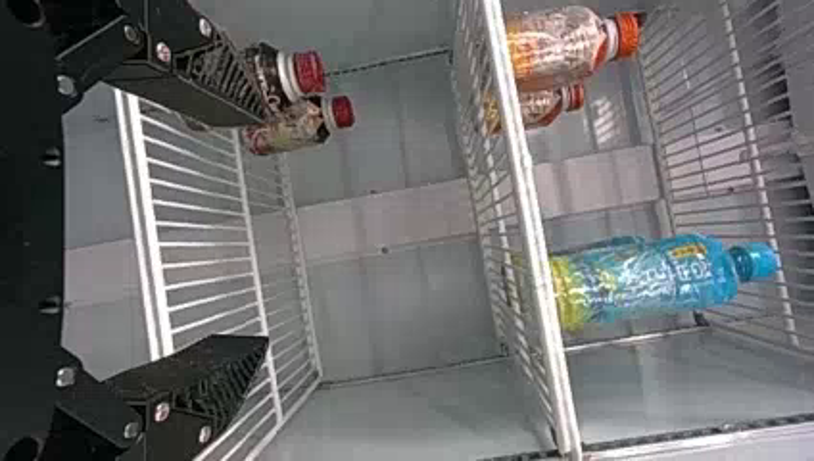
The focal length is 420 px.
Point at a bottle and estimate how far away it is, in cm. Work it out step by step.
Position in the image: (304, 127)
Endpoints: (246, 143), (352, 108)
Size in the image = sqrt((352 - 246)^2 + (143 - 108)^2) = 112 px
Physical size: about 13.1 cm
Distance from the camera = focal length * physical size / size in the image = 420 * 13.1 / 112 = 49.1 cm
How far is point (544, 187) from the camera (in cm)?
62.4
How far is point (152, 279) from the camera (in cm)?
30.1
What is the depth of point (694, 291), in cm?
33.5
